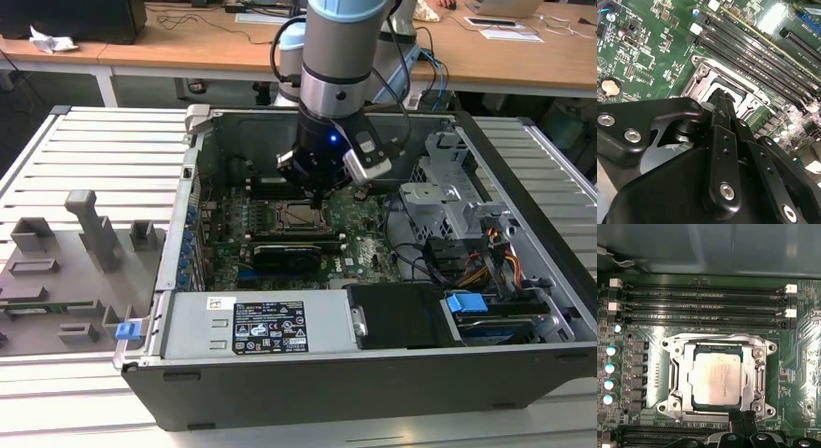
Operator: How far would I have to move to get from the cpu cover at (761,375) to the green motherboard at (814,361) in a straight line? Reply in plain English.
Robot: About 5.0 centimeters apart.
Operator: Work out how far the cpu cover at (761,375) is from the camera's viewpoint. Reply in plain English.
Robot: 20.6 centimeters from the camera.
Operator: Please report the distance between the lens and the green motherboard at (814,361). Reply in plain English.
Robot: 21.0 centimeters, roughly.
Operator: I want the one farther from the camera, the surface at (716,274) or the surface at (663,252). Reply in plain English.
Robot: Looks like the surface at (716,274).
Operator: What's the distance from my viewpoint to the surface at (630,443)? Reply in plain English.
Robot: Depth: 21.4 centimeters.
Operator: Determine whether the surface at (631,389) is located at a distance greater than 30 centimeters from the camera. True or false?
Robot: false
